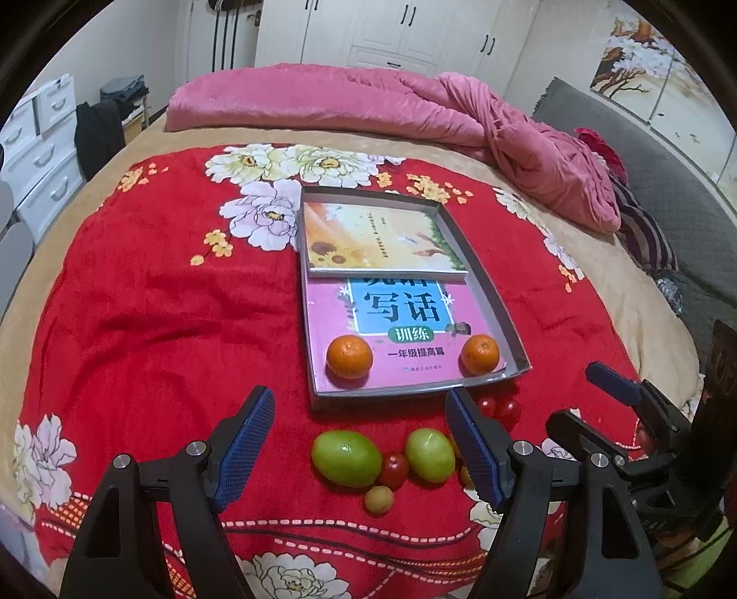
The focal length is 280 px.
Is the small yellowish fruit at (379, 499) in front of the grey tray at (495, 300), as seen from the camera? Yep.
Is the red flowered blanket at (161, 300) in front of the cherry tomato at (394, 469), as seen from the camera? Nope.
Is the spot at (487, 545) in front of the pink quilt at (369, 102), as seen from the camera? Yep.
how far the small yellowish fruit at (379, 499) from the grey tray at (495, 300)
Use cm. 25.9 centimetres.
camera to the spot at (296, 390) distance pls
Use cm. 23.3 centimetres.
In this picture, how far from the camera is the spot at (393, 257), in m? 0.341 metres.
